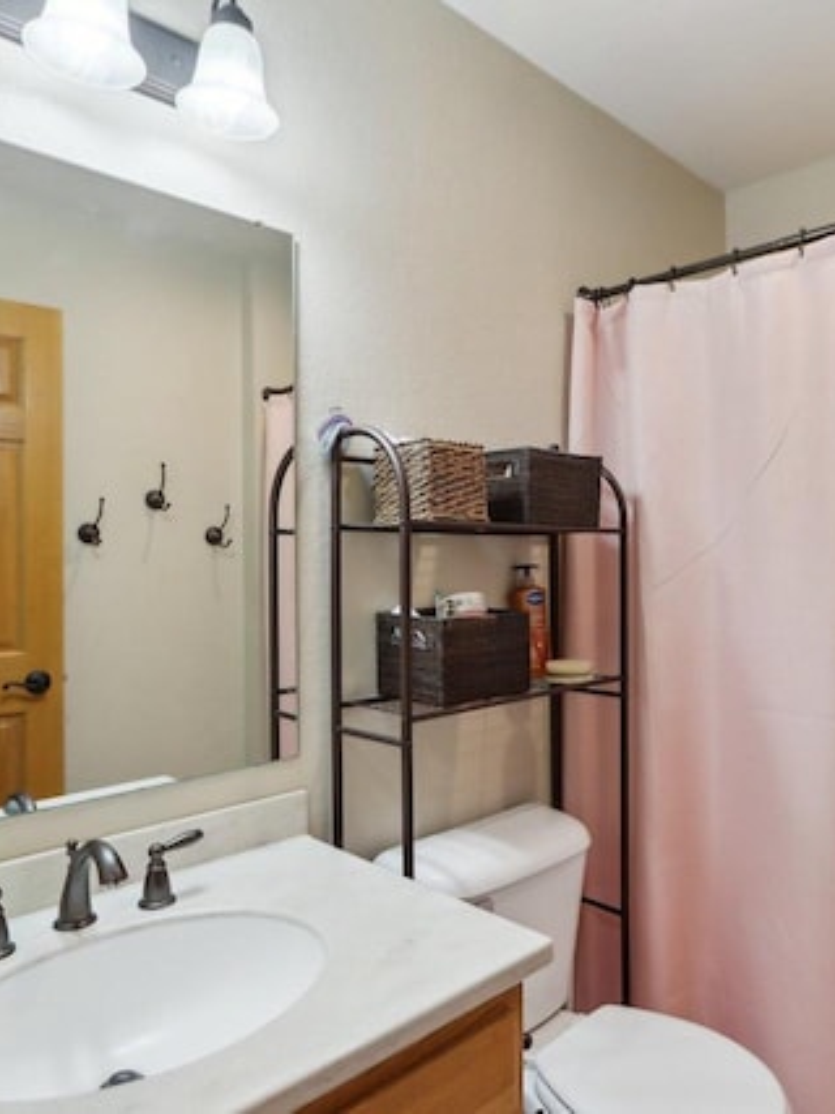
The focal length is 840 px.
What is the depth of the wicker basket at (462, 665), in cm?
147.0
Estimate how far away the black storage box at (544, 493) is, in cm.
161.6
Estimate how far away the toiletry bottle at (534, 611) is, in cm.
176.1
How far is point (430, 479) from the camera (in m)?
1.43
